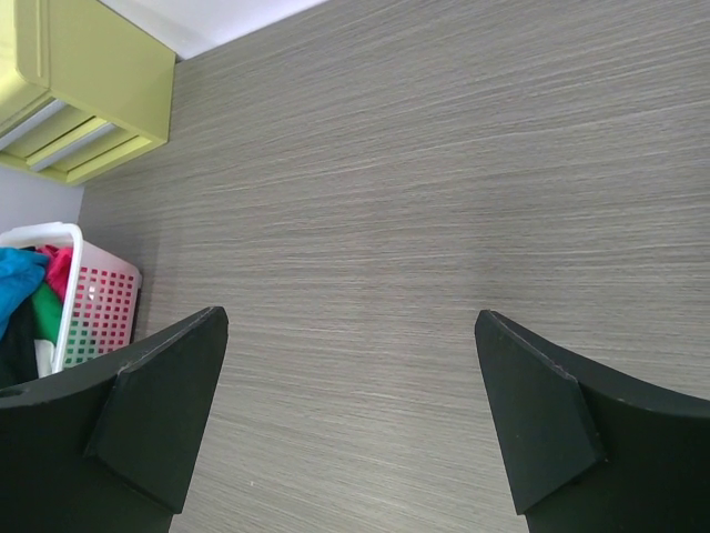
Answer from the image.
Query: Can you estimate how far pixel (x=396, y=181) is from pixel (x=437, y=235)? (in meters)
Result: ~0.068 metres.
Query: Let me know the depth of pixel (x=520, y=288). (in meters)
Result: ~0.323 metres.
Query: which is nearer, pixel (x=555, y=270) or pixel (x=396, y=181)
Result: Pixel (x=555, y=270).
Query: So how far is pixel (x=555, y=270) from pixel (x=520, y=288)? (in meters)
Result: ~0.027 metres.
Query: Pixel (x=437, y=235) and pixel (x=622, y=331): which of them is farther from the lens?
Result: Pixel (x=437, y=235).
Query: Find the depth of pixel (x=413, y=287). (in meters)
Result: ~0.370 metres.
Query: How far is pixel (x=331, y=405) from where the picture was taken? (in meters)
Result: ~0.393 metres.
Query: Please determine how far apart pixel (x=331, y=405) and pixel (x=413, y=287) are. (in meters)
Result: ~0.132 metres.
